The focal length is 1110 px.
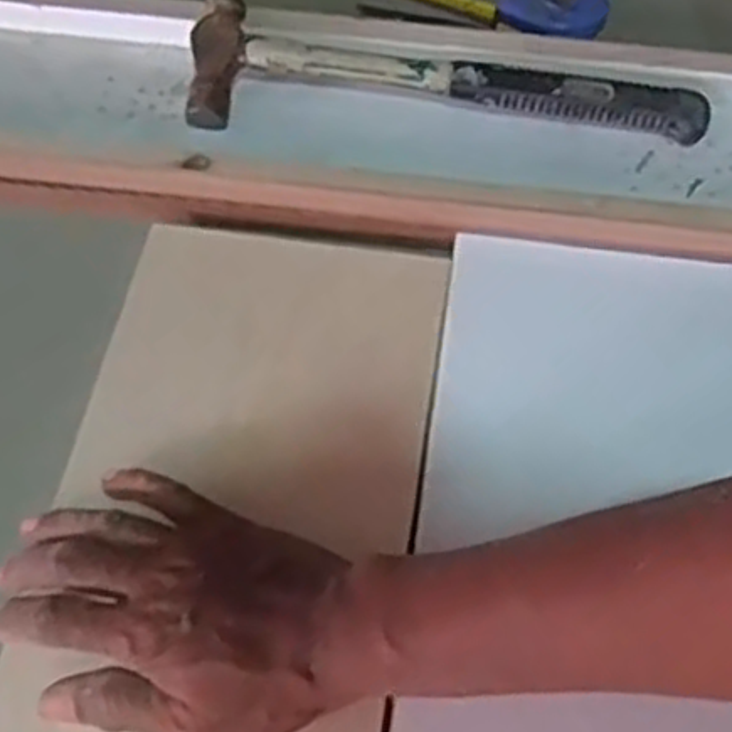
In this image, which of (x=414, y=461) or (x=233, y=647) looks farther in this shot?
(x=414, y=461)

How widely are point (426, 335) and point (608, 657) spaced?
9.12 inches

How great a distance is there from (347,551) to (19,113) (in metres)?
0.362

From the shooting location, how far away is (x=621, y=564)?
0.391 m

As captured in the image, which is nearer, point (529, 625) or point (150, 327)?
point (529, 625)

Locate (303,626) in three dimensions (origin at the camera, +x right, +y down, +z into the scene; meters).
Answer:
(-0.026, 0.107, 0.466)

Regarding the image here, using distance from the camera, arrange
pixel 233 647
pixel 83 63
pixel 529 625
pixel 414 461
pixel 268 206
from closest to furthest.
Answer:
pixel 529 625
pixel 233 647
pixel 414 461
pixel 268 206
pixel 83 63

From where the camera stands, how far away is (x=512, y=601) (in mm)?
418

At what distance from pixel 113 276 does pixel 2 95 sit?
16.2 centimetres

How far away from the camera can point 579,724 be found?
0.501 meters

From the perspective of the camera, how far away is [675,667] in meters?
0.392

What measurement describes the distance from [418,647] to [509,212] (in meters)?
0.274

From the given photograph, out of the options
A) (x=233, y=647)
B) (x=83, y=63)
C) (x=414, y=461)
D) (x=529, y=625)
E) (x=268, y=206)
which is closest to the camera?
(x=529, y=625)

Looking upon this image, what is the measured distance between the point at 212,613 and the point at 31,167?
1.034 feet

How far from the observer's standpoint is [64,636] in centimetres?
47.9

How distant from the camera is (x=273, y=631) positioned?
18.26 inches

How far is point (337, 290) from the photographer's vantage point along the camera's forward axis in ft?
1.984

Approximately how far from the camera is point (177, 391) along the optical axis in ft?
1.894

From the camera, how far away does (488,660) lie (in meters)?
0.422

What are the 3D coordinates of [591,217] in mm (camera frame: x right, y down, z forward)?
(125, -82, 609)

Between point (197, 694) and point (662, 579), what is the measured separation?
0.196 metres

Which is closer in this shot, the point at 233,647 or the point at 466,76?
the point at 233,647

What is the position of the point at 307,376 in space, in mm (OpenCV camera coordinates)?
(-31, 5, 580)
